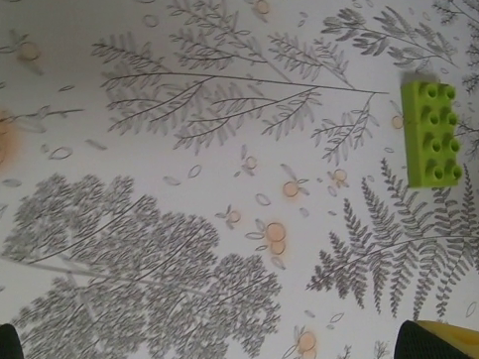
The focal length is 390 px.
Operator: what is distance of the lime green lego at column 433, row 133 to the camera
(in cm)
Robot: 23.0
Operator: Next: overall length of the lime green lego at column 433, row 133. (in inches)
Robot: 2.5
